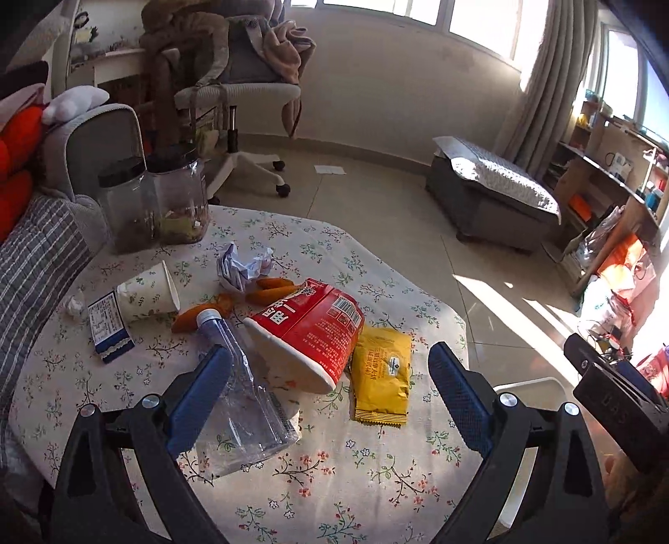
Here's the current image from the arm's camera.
How far is the paper cup at (146, 293) located from the red noodle cup at (309, 330)? A rough figure will do.
=> 22 centimetres
Give an estimate of the distance between the floral-cloth table at (317, 493) and the yellow packet at (380, 370). A rough figure will do.
=> 15 centimetres
Identify the one closer to the camera: the red noodle cup at (309, 330) or the office chair at (234, 96).
=> the red noodle cup
The paper cup at (146, 293) nearer to the lens than the floral-cloth table at (317, 493)?
=> no
From the camera, how far is the spot at (405, 381)? A rough figure will do.
=> 27 centimetres
Estimate the distance between the camera and the yellow packet at (380, 370). A rough figure will do.
=> 27 centimetres
